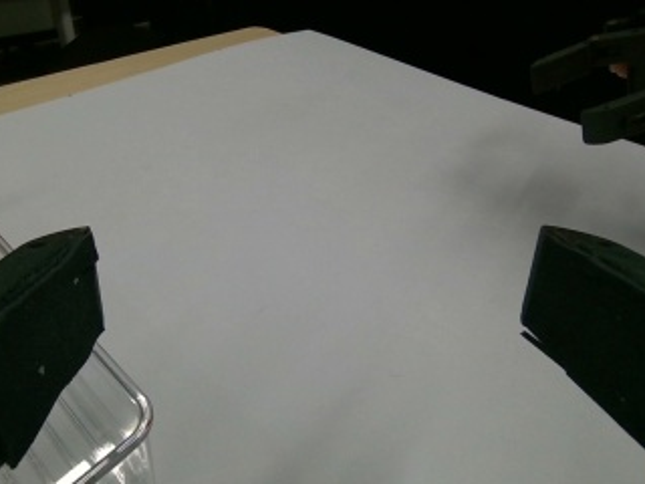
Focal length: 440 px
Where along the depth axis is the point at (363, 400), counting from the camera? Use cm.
22.1 centimetres or so.
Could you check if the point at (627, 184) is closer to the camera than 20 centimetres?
no
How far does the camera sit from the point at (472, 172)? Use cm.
The depth is 41.4 centimetres.
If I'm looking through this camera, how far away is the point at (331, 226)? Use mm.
Estimated at 318 millimetres.
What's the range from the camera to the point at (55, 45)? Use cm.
I'd say 192.9 centimetres.
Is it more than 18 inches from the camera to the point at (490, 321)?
no
